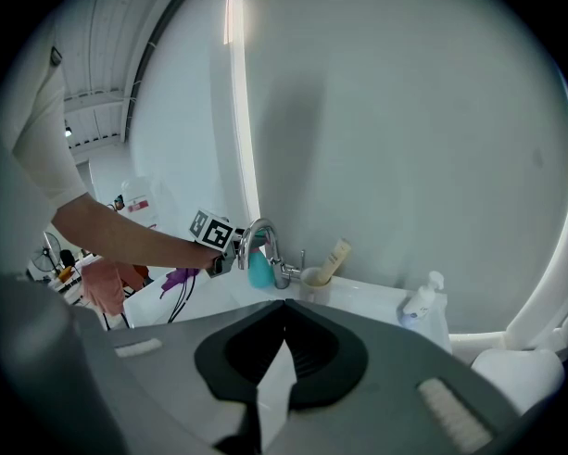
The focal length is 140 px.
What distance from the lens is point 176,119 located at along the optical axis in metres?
0.535

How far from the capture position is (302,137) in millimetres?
438

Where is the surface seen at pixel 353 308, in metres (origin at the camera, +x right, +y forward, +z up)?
(0.196, 0.340, -0.227)

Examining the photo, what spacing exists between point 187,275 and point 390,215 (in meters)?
0.819

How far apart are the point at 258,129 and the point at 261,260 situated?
1.688 ft

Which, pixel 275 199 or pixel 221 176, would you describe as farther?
pixel 275 199

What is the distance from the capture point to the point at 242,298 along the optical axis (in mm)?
432

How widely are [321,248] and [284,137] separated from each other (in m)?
0.456

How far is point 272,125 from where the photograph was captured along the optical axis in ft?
1.547

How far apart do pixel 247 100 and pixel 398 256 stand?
2.809 ft

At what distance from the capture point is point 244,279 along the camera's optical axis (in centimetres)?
51.4

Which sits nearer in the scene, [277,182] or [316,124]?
[316,124]

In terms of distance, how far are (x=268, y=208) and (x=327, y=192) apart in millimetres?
277

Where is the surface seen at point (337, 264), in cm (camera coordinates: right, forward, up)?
(12.7, 31.3, -8.7)

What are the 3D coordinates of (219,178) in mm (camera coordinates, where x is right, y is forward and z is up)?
(-248, 496, 189)

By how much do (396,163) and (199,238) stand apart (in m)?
0.544

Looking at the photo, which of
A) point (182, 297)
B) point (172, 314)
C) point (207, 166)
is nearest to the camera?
point (172, 314)

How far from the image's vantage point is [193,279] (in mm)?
526

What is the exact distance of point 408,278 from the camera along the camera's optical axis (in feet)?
1.321

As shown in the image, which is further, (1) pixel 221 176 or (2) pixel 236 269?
(2) pixel 236 269

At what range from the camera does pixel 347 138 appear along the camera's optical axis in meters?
0.368

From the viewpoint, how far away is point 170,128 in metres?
0.596

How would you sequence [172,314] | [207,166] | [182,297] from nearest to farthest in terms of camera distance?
[172,314] → [182,297] → [207,166]
